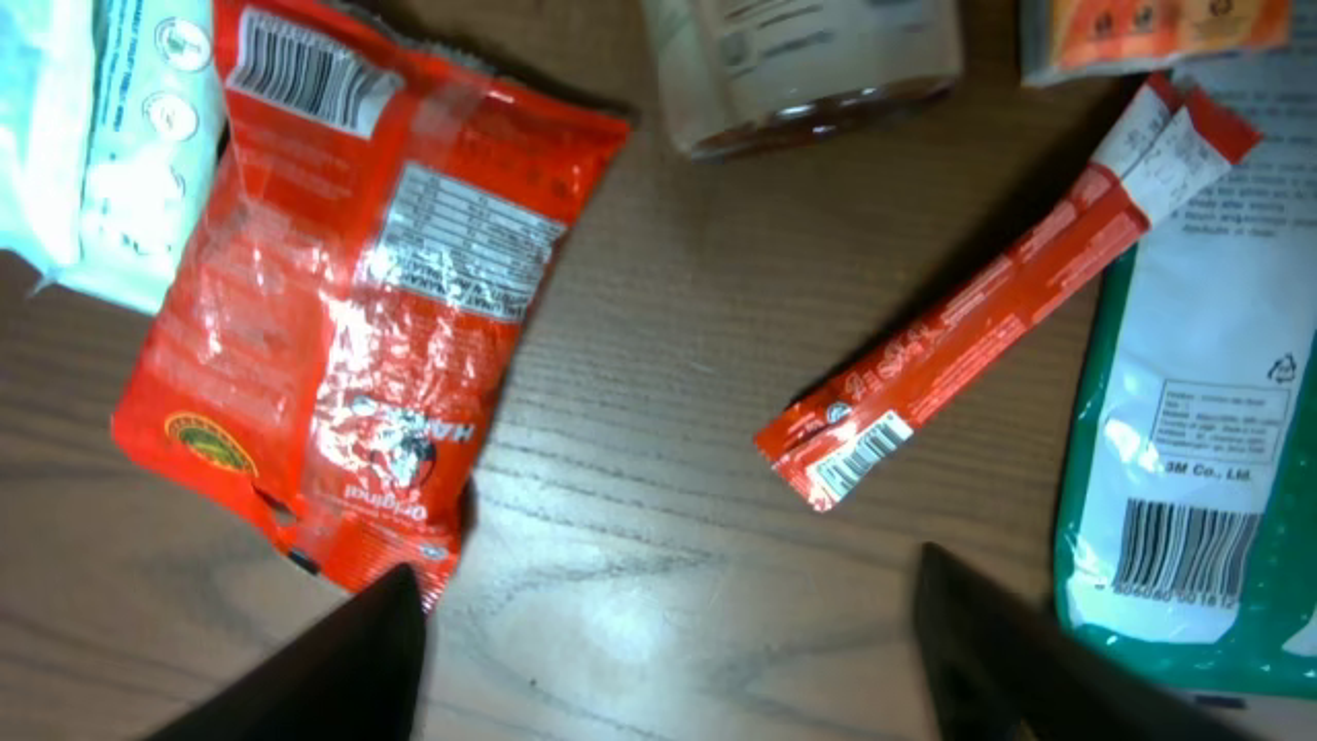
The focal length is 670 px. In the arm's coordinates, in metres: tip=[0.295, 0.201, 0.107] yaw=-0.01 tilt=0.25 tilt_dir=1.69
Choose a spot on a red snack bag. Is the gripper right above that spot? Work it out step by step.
Red snack bag: pixel (414, 171)
Spot straight below the gripper: (666, 411)
Error right in the image ≈ -0.063 m
Error up in the image ≈ 0.069 m
Image right, in the arm's axes = (cos(yaw), sin(yaw)) = (cos(-0.01), sin(-0.01)) = (1.000, -0.010)
Image up, in the arm's axes = (-sin(yaw), cos(yaw)) = (0.010, 1.000)
Move = error right · image right + error up · image up = -0.063 · (1.000, -0.010) + 0.069 · (0.010, 1.000) = (-0.062, 0.070) m
New position = tip + move = (0.295, 0.201) + (-0.062, 0.070) = (0.233, 0.271) m
Distance to move = √((-0.062)² + 0.070²) = 0.094 m
Lined up (within 0.02 m)? 0.094 ≥ 0.02, so no
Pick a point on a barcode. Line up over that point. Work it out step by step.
Barcode: pixel (1186, 544)
Spot straight below the gripper: (666, 411)
Error right in the image ≈ 0.156 m
Error up in the image ≈ -0.036 m
Image right, in the arm's axes = (cos(yaw), sin(yaw)) = (cos(-0.01), sin(-0.01)) = (1.000, -0.010)
Image up, in the arm's axes = (-sin(yaw), cos(yaw)) = (0.010, 1.000)
Move = error right · image right + error up · image up = 0.156 · (1.000, -0.010) + (-0.036) · (0.010, 1.000) = (0.156, -0.038) m
New position = tip + move = (0.295, 0.201) + (0.156, -0.038) = (0.451, 0.163) m
Distance to move = √(0.156² + (-0.038)²) = 0.161 m
Lined up already (within 0.02 m)? 0.161 ≥ 0.02, so no
